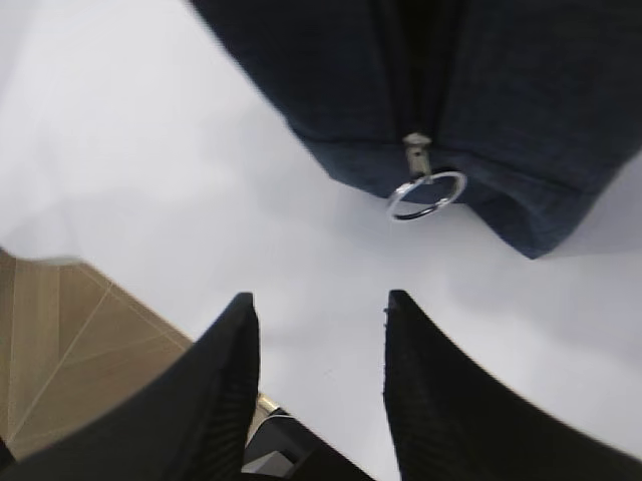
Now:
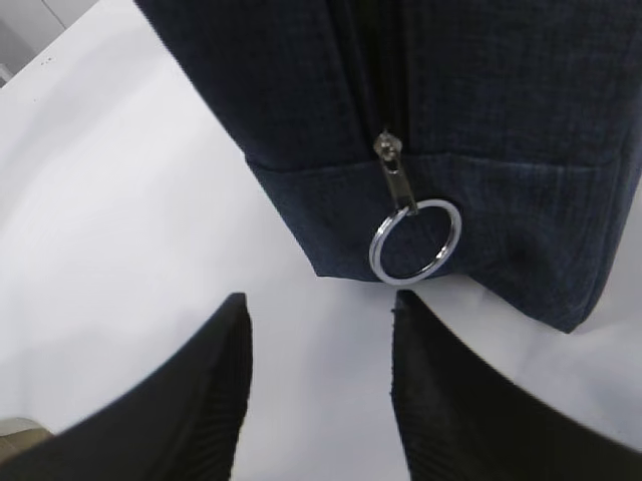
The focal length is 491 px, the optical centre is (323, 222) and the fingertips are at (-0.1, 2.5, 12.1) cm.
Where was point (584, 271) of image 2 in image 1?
[553, 238]
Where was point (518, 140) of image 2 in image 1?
[526, 163]
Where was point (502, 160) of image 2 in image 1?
[510, 169]
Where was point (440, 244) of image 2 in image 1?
[443, 194]
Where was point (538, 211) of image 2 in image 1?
[531, 203]
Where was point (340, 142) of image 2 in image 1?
[374, 131]
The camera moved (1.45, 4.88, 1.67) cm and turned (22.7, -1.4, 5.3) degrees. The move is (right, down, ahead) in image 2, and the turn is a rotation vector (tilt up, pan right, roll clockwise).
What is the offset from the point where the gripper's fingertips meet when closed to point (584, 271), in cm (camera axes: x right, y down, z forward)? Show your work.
Match in image 1: (553, 238)
Lens distortion: small
With the camera's turn undone = (553, 238) rotated by (-22.7, 1.4, -5.3) degrees = (600, 422)
Shift in y = 422 - 271 = 151 px
Pixels from centre = 422 - 222 = 200 px
Depth = (focal length * move down - pixels from centre * move ahead) / shift = (491 * 4.88 - 200 * 1.67) / 151 = (2396.08 - 334) / 151 = 2062.08 / 151 = 13.7 cm
Right of the camera = (x - centre x) * depth / focal length = (584 - 323) * 13.7 / 491 = 7.3 cm
Down from the camera = (y - centre y) * depth / focal length = (271 - 222) * 13.7 / 491 = 1.4 cm
Offset = (right, down, depth) - fingertips = (7.3, 1.4, 13.7) - (-0.1, 2.5, 12.1) = (7.4, -1.1, 1.6) cm
Between the fingers? no
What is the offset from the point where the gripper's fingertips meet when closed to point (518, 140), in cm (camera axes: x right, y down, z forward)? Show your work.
Match in image 1: (526, 163)
Lens distortion: small
With the camera's turn undone = (526, 163) rotated by (-22.7, 1.4, -5.3) degrees = (548, 341)
Shift in y = 341 - 140 = 201 px
Pixels from centre = 341 - 222 = 119 px
Depth = (focal length * move down - pixels from centre * move ahead) / shift = (491 * 4.88 - 119 * 1.67) / 201 = (2396.08 - 198.73) / 201 = 2197.35 / 201 = 10.9 cm
Right of the camera = (x - centre x) * depth / focal length = (518 - 323) * 10.9 / 491 = 4.3 cm
Down from the camera = (y - centre y) * depth / focal length = (140 - 222) * 10.9 / 491 = -1.8 cm
Offset = (right, down, depth) - fingertips = (4.3, -1.8, 10.9) - (-0.1, 2.5, 12.1) = (4.4, -4.3, -1.2) cm
Between the fingers? no
